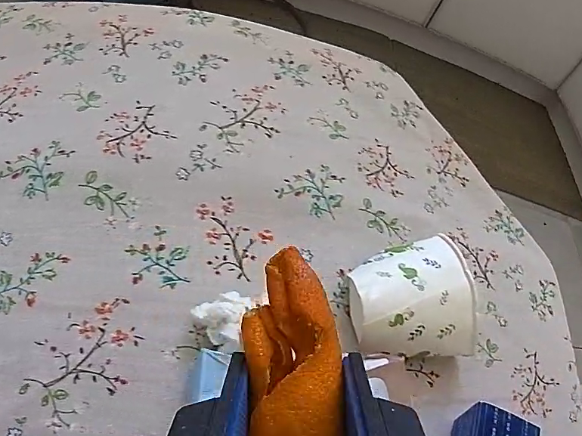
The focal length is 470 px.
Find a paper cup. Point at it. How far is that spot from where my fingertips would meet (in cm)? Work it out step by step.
Where the fingertips would meet: pixel (298, 376), depth ≈ 13.1 cm
Paper cup: pixel (410, 294), depth ≈ 28.3 cm
Ahead = object depth - fingertip depth = 28.3 - 13.1 = 15.2 cm
Right of the fingertips ≈ 6.9 cm
Down from the fingertips ≈ -1.0 cm
Distance = √(ahead² + right² + down²) = √(15.2² + 6.9² + (-1.0)²) = 16.7 cm
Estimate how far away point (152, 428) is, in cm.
23.1
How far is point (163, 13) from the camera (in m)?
0.379
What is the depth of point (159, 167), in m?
0.306
